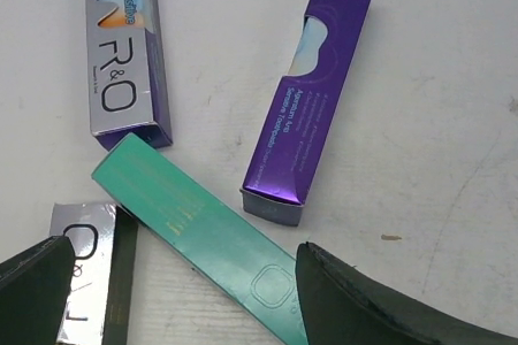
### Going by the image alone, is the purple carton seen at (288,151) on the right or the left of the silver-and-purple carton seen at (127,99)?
right

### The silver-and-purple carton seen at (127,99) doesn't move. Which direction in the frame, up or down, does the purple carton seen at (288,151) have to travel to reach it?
up

